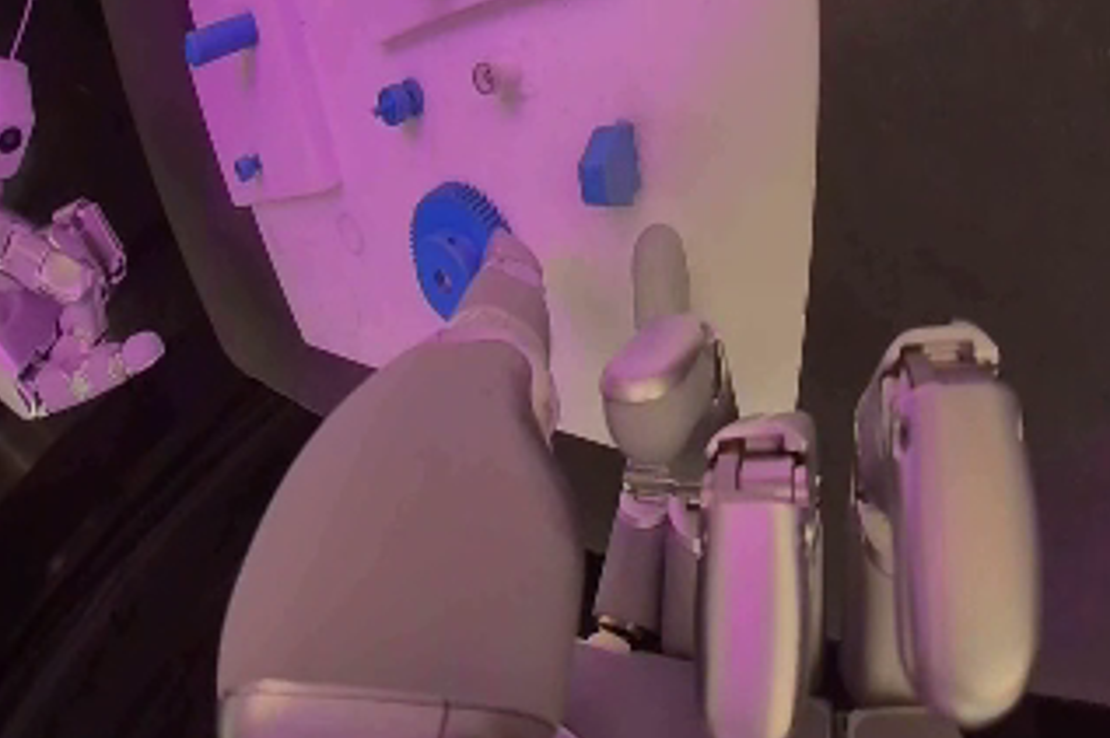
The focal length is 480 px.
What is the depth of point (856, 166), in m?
0.12
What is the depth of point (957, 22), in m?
0.09
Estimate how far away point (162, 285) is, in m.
0.84
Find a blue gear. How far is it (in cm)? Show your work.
Location: (449, 232)
Edge pixels: (421, 280), (479, 193)
Apparent span = sqrt((479 - 421)**2 + (280 - 193)**2) = 105 px
True span ~ 4.4 cm
Depth = focal length * true span / apparent span = 480 * 4.4 / 105 = 20.1 cm
